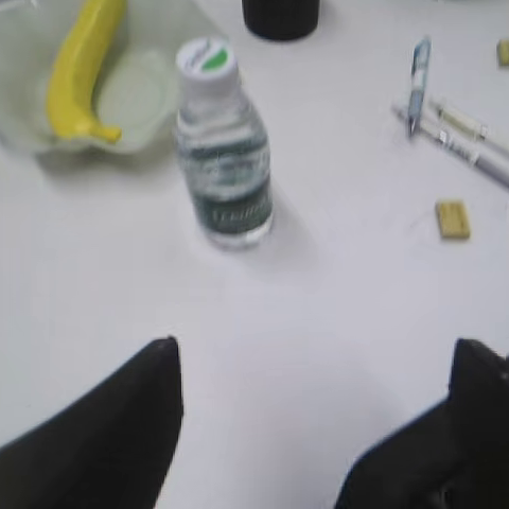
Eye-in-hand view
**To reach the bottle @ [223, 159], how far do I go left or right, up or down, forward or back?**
2 in to the left, 0 in up, 8 in forward.

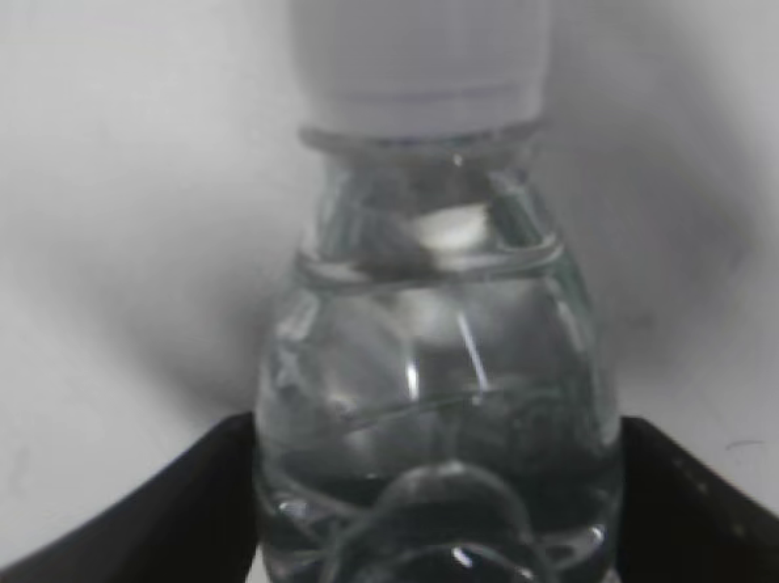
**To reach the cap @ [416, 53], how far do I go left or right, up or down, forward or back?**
0 in to the left, 3 in up, 1 in forward.

